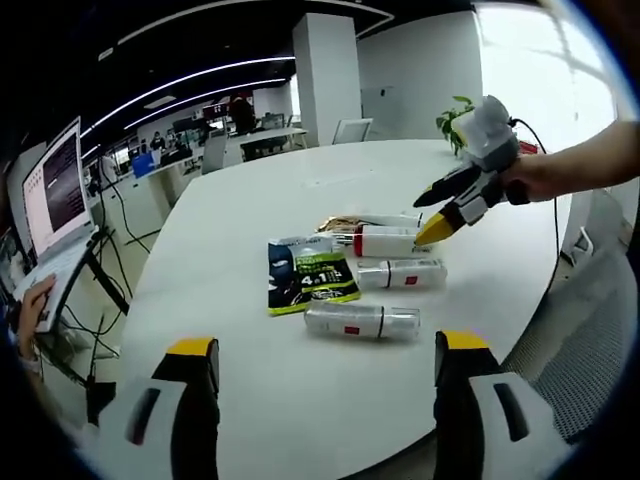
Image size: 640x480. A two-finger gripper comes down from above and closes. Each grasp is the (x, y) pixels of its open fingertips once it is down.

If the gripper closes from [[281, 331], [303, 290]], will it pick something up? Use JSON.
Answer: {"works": false, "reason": "misses"}

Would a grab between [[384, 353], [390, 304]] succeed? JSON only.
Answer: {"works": true}

